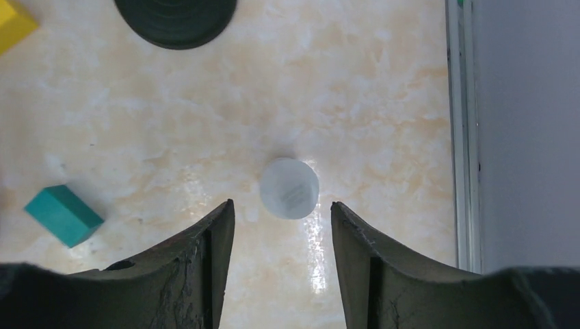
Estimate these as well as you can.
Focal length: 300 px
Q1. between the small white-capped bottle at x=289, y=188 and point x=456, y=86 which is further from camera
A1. Point x=456, y=86 is more distant.

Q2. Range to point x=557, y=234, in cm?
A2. Depth: 25.7 cm.

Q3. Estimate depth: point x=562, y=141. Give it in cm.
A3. The depth is 24.6 cm.

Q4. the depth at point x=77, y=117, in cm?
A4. That's 26.7 cm.

